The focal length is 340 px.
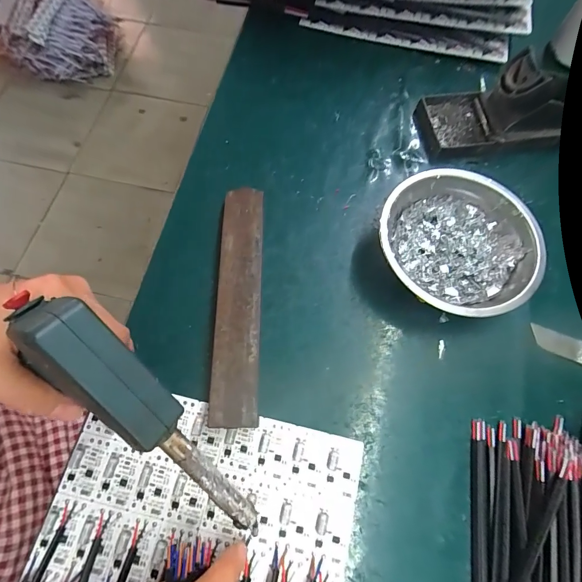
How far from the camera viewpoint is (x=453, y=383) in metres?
0.273

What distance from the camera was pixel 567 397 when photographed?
26.6cm

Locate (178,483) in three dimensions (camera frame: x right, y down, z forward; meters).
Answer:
(-0.078, 0.134, 0.236)

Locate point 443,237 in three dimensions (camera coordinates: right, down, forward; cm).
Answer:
(13.6, -4.8, 30.3)

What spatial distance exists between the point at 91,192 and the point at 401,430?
134.4 cm

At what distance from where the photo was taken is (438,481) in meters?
0.248

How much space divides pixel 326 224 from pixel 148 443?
0.227m

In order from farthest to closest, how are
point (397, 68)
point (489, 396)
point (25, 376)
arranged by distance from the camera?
point (397, 68)
point (489, 396)
point (25, 376)

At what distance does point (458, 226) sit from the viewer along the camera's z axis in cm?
30.8

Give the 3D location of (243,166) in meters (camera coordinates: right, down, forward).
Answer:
(-0.047, -0.123, 0.336)

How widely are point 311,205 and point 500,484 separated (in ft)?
0.876

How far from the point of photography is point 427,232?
11.85 inches

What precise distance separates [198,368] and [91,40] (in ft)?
5.359

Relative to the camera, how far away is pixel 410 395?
26.8cm

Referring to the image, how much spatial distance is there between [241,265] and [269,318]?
0.165ft

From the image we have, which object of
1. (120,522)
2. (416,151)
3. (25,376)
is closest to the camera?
(25,376)

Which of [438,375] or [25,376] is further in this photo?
[438,375]

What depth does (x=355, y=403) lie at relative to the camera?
262mm

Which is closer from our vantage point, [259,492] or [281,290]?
[259,492]

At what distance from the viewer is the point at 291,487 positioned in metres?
0.242

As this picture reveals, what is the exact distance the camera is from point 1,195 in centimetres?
127.4

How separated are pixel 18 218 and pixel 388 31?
57.26 inches
